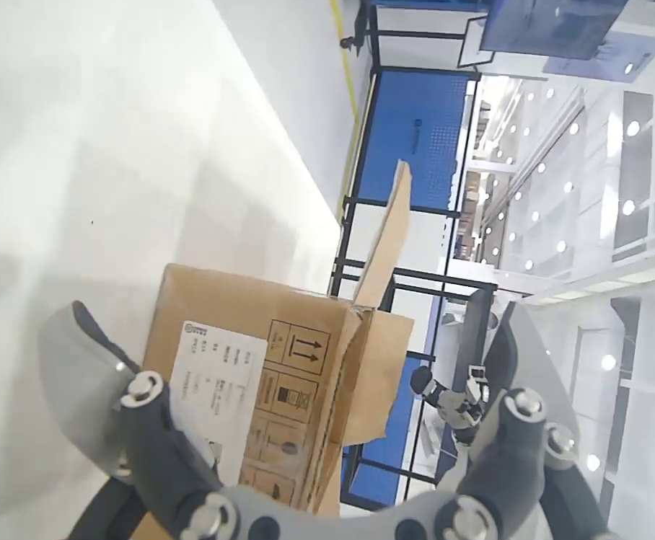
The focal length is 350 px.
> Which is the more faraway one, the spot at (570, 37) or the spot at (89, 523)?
spot at (570, 37)
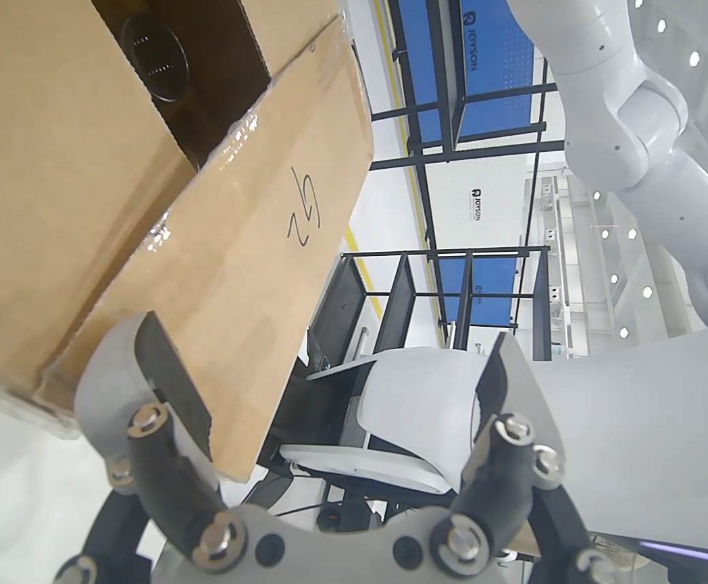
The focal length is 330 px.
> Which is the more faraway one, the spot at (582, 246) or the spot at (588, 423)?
spot at (582, 246)
